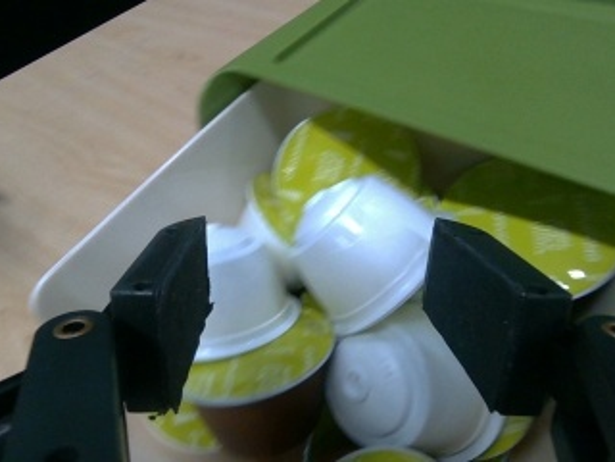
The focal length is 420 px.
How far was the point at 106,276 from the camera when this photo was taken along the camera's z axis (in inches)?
4.98

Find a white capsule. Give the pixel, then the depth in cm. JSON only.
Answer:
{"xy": [364, 243], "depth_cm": 11.8}

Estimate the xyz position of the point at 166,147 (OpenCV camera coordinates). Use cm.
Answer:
(-11.1, -6.6, 31.9)

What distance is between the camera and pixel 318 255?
0.123m

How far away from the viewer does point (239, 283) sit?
12.8cm

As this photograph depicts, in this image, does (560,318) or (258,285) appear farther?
(258,285)

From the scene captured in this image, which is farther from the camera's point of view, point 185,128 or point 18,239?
point 185,128

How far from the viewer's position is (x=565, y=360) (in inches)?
2.56

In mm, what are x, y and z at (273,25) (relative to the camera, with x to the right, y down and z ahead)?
(-37, -222, 449)

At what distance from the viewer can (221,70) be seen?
0.142 meters

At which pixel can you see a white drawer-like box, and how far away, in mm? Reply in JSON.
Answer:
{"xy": [148, 199], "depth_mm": 132}

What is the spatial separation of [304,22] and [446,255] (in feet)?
0.397

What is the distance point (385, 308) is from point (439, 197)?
0.205 ft

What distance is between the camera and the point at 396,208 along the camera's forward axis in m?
0.122

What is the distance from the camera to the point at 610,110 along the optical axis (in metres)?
0.128

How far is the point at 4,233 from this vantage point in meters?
0.266

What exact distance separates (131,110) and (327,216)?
300 mm

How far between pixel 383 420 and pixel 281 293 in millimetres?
49

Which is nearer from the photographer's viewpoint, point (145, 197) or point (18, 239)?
point (145, 197)
